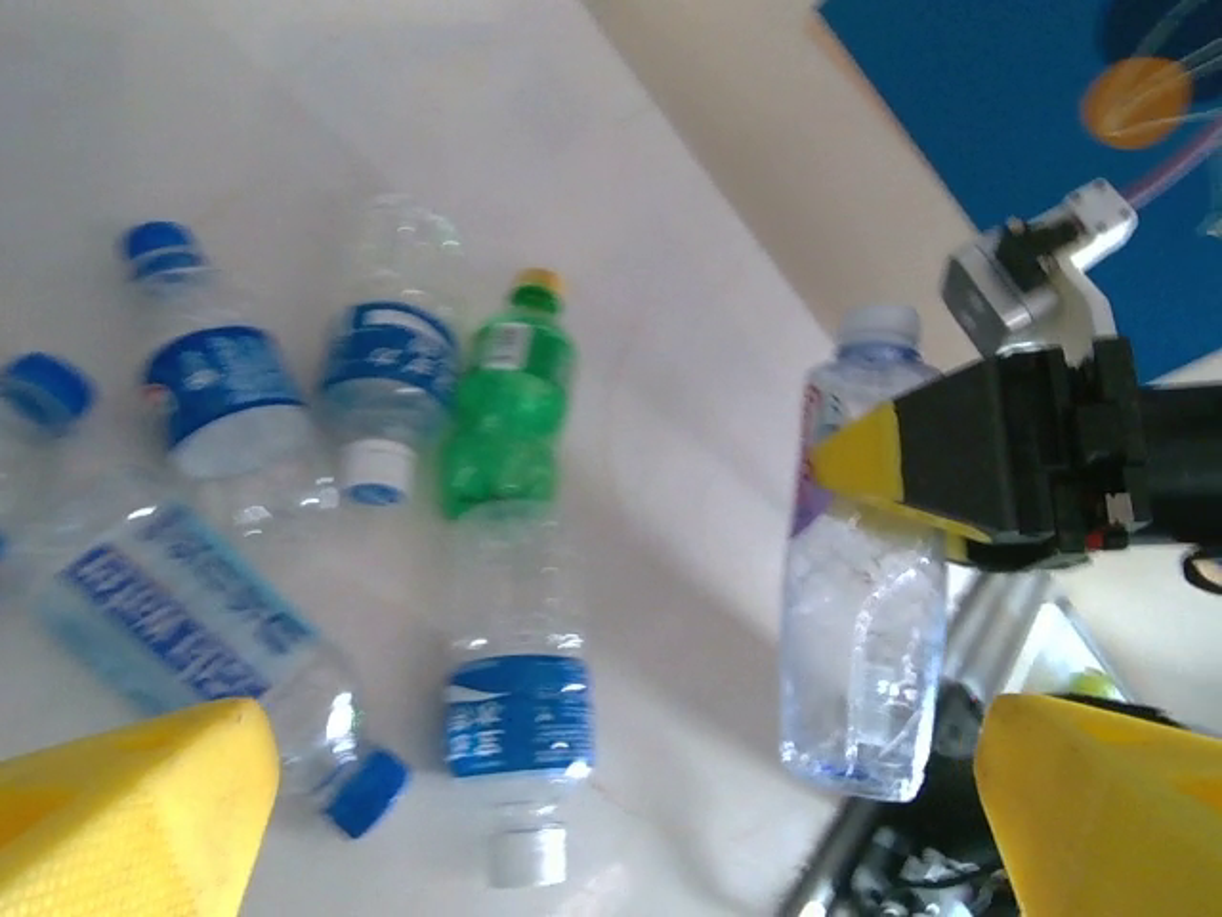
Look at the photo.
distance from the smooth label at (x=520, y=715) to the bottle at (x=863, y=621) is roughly 0.140 meters
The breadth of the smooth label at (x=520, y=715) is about 0.062 meters.
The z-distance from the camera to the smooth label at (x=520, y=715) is 0.305 meters.
